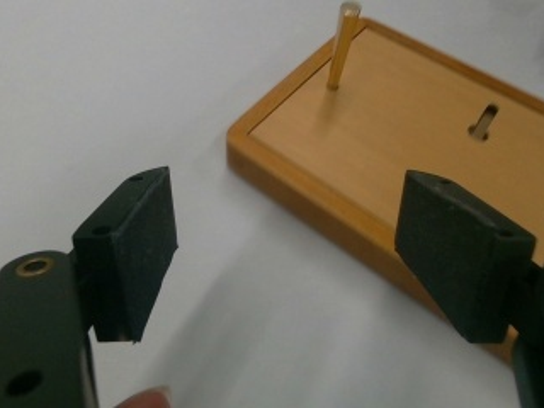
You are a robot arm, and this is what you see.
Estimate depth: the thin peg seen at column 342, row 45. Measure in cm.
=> The thin peg seen at column 342, row 45 sits about 16.3 cm away.
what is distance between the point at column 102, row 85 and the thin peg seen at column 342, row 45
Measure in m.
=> Around 0.126 m.
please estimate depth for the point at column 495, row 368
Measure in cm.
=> Its depth is about 13.7 cm.
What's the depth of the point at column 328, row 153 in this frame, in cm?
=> The depth is 15.4 cm.
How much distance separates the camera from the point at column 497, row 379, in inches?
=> Approximately 5.3 in.
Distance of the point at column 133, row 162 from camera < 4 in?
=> No.
